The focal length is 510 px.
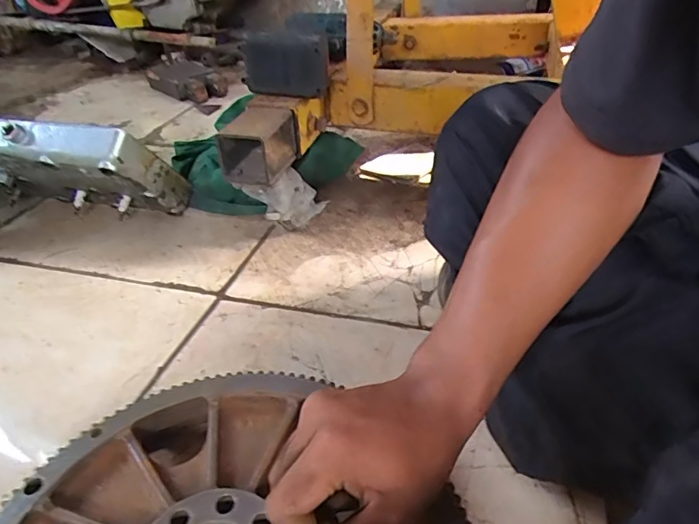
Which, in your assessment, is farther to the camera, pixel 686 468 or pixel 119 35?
pixel 119 35

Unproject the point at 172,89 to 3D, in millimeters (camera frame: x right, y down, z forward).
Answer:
(-411, -401, 1174)

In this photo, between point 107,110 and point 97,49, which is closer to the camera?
point 107,110

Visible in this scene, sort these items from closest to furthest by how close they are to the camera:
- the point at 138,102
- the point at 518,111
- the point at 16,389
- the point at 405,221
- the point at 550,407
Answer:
the point at 550,407 → the point at 518,111 → the point at 16,389 → the point at 405,221 → the point at 138,102

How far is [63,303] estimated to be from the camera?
589 millimetres

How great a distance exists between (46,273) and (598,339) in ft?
2.063

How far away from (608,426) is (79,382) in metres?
0.461

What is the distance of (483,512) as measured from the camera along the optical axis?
37.3 cm

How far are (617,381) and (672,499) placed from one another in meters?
0.071

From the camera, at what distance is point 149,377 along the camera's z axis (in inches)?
19.47

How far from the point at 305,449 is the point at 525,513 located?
0.198 metres

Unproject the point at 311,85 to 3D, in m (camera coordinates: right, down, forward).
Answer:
(-0.049, -0.225, 0.644)

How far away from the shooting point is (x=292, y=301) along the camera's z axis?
1.934 feet

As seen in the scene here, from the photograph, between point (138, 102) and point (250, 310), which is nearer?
point (250, 310)

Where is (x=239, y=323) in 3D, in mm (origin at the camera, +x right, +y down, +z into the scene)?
(-121, 67, 554)

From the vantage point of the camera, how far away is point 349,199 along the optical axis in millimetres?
780

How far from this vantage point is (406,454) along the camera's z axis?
28.2cm

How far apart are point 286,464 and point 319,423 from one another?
0.030 m

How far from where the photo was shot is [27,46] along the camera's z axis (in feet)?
4.660

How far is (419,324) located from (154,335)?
0.284 meters

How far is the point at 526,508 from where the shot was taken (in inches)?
14.77

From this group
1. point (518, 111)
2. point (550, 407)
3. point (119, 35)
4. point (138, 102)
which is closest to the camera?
point (550, 407)

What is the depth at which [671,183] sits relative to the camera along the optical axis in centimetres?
34.4
